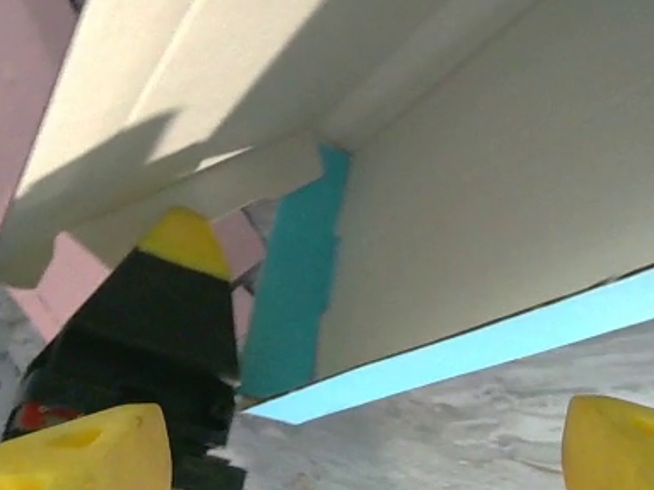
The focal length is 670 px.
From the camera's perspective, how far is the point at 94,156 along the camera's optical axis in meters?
0.198

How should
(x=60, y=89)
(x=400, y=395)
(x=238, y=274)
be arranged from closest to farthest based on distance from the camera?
(x=60, y=89) < (x=400, y=395) < (x=238, y=274)

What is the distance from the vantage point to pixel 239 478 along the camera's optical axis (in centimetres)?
20.3

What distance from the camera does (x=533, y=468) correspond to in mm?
322

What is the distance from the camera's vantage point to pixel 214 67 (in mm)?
193

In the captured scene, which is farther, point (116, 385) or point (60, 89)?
point (116, 385)

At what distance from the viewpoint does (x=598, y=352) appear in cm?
27.8

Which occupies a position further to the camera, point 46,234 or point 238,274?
point 238,274

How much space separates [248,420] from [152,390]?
0.808 ft

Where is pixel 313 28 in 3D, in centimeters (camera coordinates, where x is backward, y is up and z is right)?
(-20.8, 6.9, -0.4)

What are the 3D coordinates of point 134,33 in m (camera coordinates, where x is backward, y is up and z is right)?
(-0.151, 0.049, -0.044)

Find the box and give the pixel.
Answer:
(528,164)

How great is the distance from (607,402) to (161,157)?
0.585ft

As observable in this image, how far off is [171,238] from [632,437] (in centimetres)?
19.0

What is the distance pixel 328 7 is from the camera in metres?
0.200

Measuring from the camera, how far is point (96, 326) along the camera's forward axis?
21.5 cm

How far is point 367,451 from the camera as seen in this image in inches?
15.49

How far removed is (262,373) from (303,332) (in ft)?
0.081
